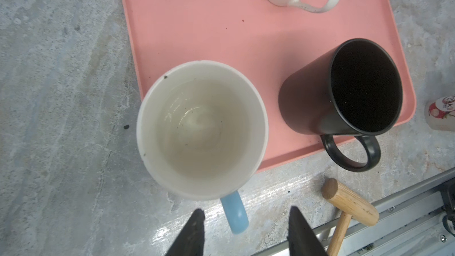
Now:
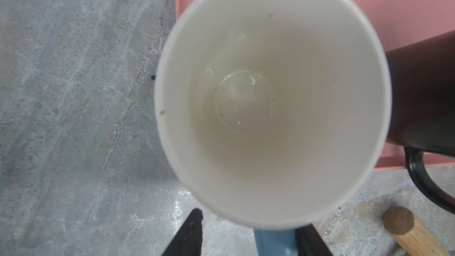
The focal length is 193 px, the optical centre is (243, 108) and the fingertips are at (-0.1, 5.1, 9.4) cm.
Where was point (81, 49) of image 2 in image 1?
[61, 118]
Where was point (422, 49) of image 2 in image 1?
[303, 71]
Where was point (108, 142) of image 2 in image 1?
[94, 188]
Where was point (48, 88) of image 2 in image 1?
[35, 155]
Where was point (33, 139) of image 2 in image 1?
[26, 202]
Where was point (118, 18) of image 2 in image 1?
[90, 88]
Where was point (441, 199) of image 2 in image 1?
[347, 164]
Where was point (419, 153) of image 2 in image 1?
[330, 136]
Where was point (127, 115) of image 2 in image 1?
[108, 161]
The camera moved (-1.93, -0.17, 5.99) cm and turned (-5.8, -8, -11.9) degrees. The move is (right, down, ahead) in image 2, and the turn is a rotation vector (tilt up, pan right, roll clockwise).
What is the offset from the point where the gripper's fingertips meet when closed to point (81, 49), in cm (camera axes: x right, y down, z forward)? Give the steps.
Same point in image 1: (61, 118)
Lens distortion: small
With the camera's turn undone = (61, 118) rotated by (5.8, 8, 11.9) degrees = (108, 67)
Disparity in x = 108 - 81 = 27 px
Pixels from centre = 108 - 243 = -135 px
Depth = (focal length × move right - pixels from centre × move ahead) / disparity = (193 × (-1.93) - (-135) × 5.99) / 27 = (-372.49 - (-808.65)) / 27 = 436.16 / 27 = 16.2 cm
Right of the camera ≈ -13.6 cm
Down from the camera ≈ -4.6 cm
From the fingertips = (right, down, depth) - fingertips = (-13.6, -4.6, 16.2) - (-0.1, 5.1, 9.4) = (-13.5, -9.7, 6.8) cm
Between the fingers? no
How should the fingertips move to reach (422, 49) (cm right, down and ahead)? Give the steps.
Same point in image 1: (303, 71)
Lens distortion: small
With the camera's turn undone = (303, 71) rotated by (5.8, 8, 11.9) degrees = (345, 65)
Disparity in x = 345 - 422 = -77 px
Pixels from centre = 345 - 243 = 102 px
Depth = (focal length × move right - pixels from centre × move ahead) / disparity = (193 × (-1.93) - 102 × 5.99) / (-77) = (-372.49 - 610.98) / (-77) = -983.47 / (-77) = 12.8 cm
Right of the camera ≈ 11.9 cm
Down from the camera ≈ -3.7 cm
From the fingertips = (right, down, depth) - fingertips = (11.9, -3.7, 12.8) - (-0.1, 5.1, 9.4) = (12.0, -8.8, 3.4) cm
Between the fingers? no
